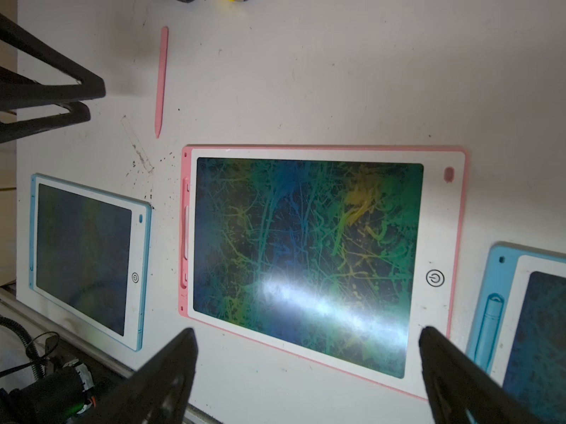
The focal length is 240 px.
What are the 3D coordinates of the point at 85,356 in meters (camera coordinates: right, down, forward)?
(-0.297, 0.203, 0.389)

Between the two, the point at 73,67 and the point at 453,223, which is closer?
the point at 453,223

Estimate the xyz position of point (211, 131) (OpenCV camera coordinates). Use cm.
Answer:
(-7.7, -8.3, 26.8)

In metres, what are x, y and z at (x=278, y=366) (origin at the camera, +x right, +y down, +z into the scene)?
(-0.004, 0.147, 0.244)

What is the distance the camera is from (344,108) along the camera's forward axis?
0.205 meters

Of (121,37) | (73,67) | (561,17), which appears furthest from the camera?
(121,37)

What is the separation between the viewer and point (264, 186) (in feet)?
0.785

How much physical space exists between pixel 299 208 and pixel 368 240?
0.224ft

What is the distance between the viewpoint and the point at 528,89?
0.150 metres

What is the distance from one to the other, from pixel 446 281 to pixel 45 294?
578 millimetres

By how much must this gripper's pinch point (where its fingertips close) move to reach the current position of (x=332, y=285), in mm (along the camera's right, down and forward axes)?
(37, 13, 120)

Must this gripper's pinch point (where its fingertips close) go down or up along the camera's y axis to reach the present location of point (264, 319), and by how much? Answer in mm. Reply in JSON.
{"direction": "down", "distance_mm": 52}

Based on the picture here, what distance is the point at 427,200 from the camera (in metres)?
0.180

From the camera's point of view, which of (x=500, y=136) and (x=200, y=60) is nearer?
(x=500, y=136)

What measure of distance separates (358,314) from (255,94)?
220 millimetres

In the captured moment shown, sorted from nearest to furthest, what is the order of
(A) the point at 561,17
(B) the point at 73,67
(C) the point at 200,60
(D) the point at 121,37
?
(A) the point at 561,17 < (B) the point at 73,67 < (C) the point at 200,60 < (D) the point at 121,37

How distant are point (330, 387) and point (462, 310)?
0.133 metres

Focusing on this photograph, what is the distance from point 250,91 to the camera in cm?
24.3

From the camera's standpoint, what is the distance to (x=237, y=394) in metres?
0.267

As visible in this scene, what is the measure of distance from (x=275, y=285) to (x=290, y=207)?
0.245 feet

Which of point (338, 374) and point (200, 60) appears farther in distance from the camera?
point (200, 60)

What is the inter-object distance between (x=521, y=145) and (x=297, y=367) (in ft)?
0.835

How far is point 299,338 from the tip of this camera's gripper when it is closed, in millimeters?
151

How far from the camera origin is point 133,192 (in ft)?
1.064

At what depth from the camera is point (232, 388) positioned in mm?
269

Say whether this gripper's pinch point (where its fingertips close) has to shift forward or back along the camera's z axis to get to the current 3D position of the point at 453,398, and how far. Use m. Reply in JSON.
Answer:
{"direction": "back", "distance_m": 0.020}

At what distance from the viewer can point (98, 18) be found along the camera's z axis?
0.336 meters
